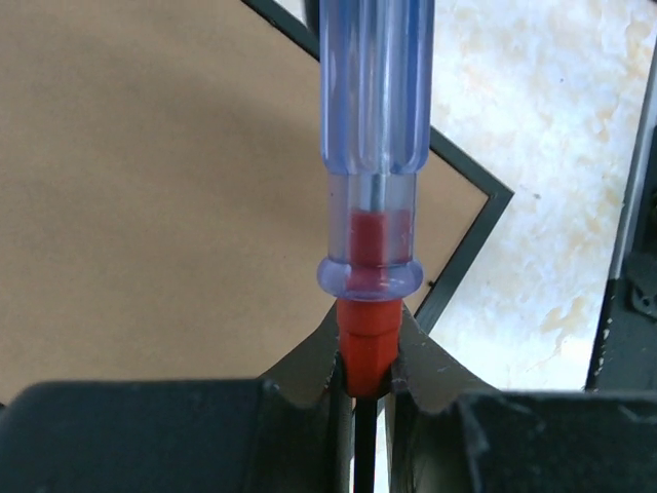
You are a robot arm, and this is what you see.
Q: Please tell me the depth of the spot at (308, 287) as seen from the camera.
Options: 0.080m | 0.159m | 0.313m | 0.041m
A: 0.313m
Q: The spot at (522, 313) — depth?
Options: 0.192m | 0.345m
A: 0.345m
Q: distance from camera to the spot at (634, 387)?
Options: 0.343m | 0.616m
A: 0.343m
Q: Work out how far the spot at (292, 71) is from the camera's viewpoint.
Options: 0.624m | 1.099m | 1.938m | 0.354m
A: 0.354m
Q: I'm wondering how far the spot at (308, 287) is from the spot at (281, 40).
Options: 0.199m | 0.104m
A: 0.199m
